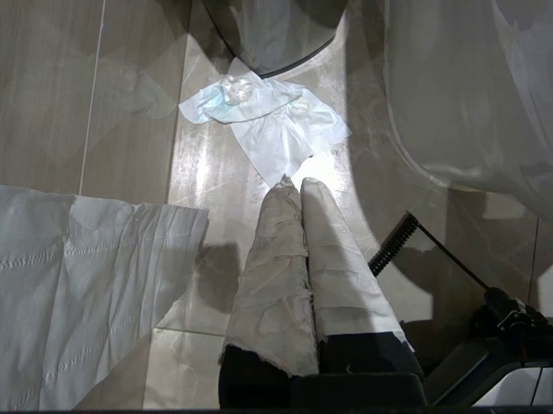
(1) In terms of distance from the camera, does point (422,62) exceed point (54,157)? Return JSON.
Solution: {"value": true}
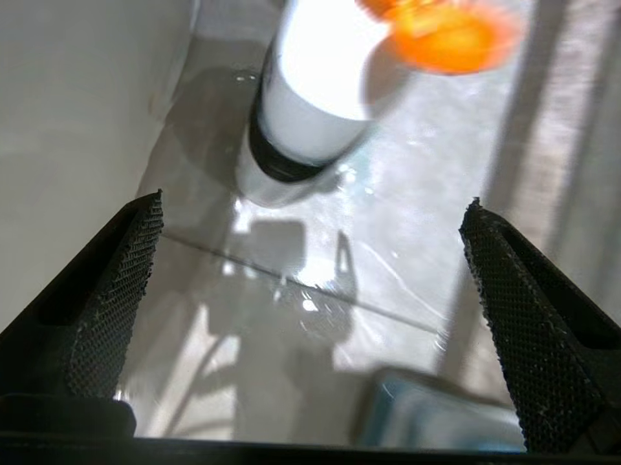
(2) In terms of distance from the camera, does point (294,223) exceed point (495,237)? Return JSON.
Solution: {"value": true}
